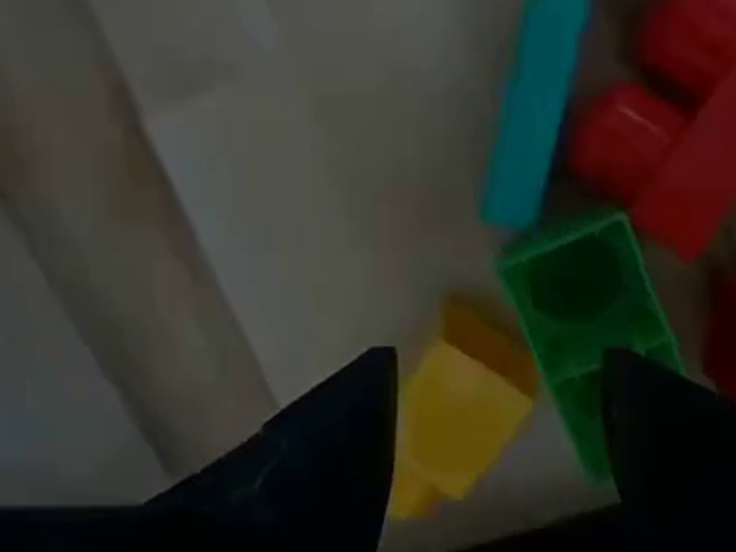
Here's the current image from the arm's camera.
If the small yellow block at (454, 408) and the green block at (582, 305) were packed into a tray keeping their left-to-right order from the photo, which end would the small yellow block at (454, 408) go in, right or left?
Left
Does dragging the green block at (582, 305) leftward take it away from the middle of the image?
No
